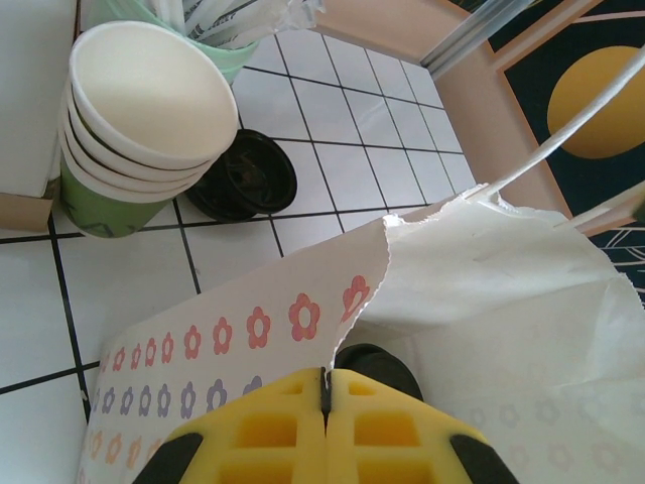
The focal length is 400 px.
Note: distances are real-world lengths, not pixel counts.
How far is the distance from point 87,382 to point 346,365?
0.597 ft

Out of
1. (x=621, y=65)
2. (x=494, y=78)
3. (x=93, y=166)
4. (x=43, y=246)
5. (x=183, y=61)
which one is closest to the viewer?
(x=93, y=166)

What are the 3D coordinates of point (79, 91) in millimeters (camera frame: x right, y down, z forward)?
(-115, -73, 187)

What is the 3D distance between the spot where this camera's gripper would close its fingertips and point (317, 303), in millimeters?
27

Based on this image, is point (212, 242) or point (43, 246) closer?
point (43, 246)

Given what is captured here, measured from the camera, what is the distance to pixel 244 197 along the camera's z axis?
36.5 centimetres

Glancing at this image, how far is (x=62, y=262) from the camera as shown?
11.61 inches

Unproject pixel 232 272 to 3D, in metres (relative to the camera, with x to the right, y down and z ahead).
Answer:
(-0.084, 0.027, 0.378)

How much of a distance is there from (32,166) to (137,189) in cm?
8.7

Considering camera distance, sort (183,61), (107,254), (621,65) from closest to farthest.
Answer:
(183,61) → (107,254) → (621,65)

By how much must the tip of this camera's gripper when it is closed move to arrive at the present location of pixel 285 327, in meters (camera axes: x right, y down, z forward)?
(-0.012, -0.009, 0.028)

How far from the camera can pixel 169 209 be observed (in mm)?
362

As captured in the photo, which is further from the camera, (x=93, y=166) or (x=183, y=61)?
(x=183, y=61)

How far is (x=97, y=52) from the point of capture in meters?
0.204

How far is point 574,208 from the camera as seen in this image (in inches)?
27.74

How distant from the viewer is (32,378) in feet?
0.853

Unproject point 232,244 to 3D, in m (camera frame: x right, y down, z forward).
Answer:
(-0.086, 0.000, 0.389)

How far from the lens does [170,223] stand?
0.358m

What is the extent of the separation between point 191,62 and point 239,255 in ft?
0.633

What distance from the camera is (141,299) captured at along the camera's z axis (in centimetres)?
32.0

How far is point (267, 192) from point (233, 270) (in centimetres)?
8.9

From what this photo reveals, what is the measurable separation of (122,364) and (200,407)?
4.54 inches

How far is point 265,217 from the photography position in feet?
1.400

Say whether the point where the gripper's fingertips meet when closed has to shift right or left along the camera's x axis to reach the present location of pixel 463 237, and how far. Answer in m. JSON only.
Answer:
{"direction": "right", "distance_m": 0.063}

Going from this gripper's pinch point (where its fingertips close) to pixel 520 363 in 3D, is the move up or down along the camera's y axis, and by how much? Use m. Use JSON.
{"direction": "down", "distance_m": 0.046}

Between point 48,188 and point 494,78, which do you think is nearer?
point 48,188

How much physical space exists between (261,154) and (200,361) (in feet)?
0.953
